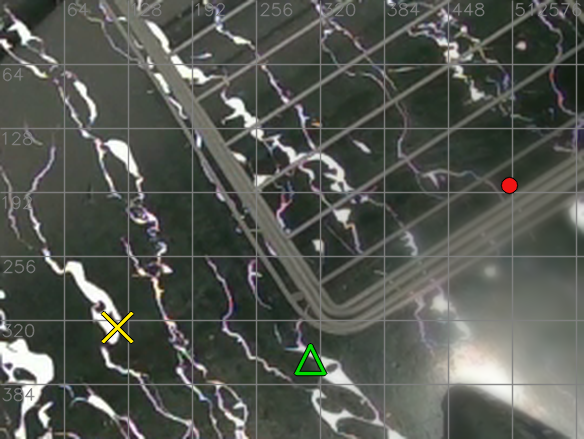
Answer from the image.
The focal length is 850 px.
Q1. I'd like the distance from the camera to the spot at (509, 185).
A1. 461mm.

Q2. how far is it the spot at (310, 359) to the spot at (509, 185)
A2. 141mm.

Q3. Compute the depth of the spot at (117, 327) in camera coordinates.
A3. 453mm.

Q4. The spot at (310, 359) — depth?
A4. 445mm.

